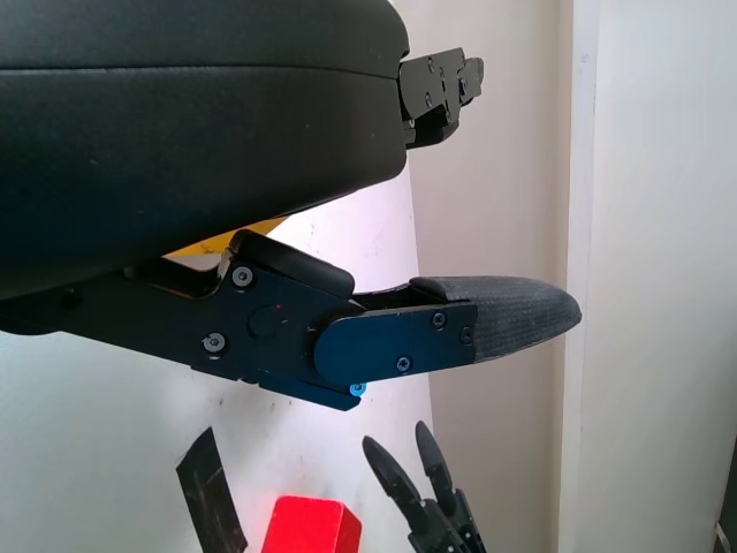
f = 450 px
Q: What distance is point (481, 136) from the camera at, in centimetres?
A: 56.8cm
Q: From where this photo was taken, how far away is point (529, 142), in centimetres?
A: 55.8cm
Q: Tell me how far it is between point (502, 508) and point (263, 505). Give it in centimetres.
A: 66.9cm
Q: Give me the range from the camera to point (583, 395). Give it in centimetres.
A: 67.2cm
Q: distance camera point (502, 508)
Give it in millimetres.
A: 792mm
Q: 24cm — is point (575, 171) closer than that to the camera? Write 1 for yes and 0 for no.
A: 0
